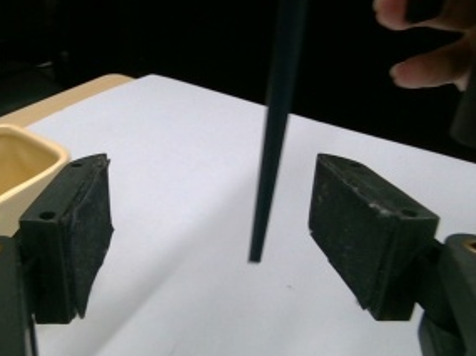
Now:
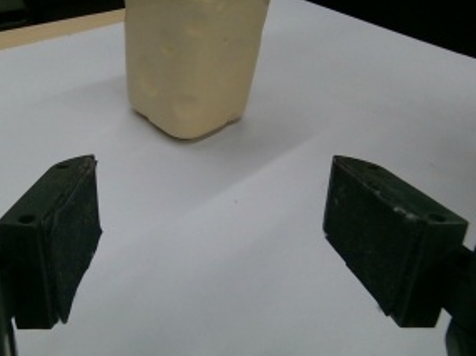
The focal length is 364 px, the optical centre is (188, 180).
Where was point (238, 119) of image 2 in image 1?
hidden
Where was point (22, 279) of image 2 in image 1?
on the gripper
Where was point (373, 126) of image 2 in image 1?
[233, 244]
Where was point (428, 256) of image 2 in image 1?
on the gripper
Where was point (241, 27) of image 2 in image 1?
hidden
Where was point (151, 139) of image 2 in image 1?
out of view
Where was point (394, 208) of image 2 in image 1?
on the gripper
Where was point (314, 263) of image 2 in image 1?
out of view
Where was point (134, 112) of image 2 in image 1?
out of view
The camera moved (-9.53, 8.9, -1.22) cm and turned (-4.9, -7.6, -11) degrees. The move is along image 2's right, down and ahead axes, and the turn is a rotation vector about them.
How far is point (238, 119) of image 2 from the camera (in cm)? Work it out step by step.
In image 1: hidden, so can't triangulate
Estimated depth ≈ 31.8 cm
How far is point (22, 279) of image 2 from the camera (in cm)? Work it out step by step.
In image 1: it moves with the camera, so can't triangulate
Estimated depth ≈ 7.3 cm
